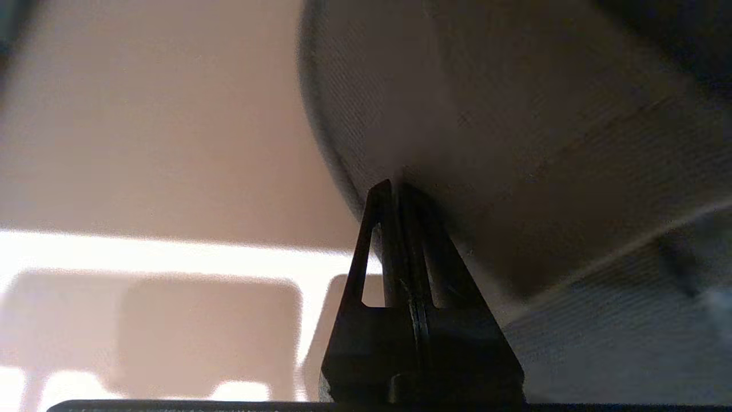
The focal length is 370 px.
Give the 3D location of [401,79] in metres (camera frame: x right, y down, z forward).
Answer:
(0.012, -0.048, 0.138)

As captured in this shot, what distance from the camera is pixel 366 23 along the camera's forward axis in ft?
0.467

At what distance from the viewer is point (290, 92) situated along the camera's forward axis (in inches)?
5.54

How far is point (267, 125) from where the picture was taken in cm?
13.9

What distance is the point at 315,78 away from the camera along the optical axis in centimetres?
14.3

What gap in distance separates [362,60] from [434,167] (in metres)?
0.050

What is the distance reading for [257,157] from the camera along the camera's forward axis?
0.448 feet

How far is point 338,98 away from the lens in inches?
5.59

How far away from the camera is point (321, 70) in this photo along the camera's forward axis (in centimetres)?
14.4

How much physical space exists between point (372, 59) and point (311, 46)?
0.024 meters

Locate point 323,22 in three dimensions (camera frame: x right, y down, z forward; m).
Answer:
(-0.018, -0.073, 0.145)

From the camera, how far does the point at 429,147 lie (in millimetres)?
134
